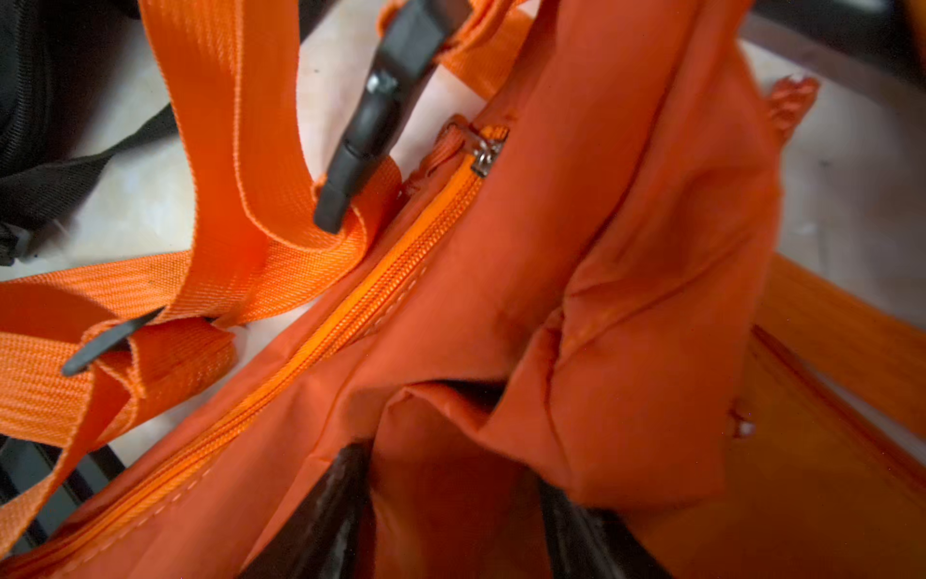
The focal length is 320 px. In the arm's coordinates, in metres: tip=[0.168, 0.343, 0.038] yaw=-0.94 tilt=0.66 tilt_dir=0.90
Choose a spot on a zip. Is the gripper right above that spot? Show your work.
Zip: at (350, 311)
Going straight down, the gripper lands at: (467, 438)
Error right in the picture ≈ -0.041 m
Error up in the picture ≈ 0.042 m
Picture right, in the arm's axes = (cos(yaw), sin(yaw)) = (cos(-0.94), sin(-0.94)) = (0.590, -0.808)
Picture up, in the arm's axes = (-sin(yaw), cos(yaw)) = (0.808, 0.590)
Move = error right · picture right + error up · picture up = -0.041 · (0.590, -0.808) + 0.042 · (0.808, 0.590) = (0.010, 0.058) m
Goal = tip + move = (0.168, 0.343) + (0.010, 0.058) = (0.178, 0.401) m
Length of the move = √(0.010² + 0.058²) = 0.059 m
Lined up (within 0.02 m)? 0.059 ≥ 0.02, so no
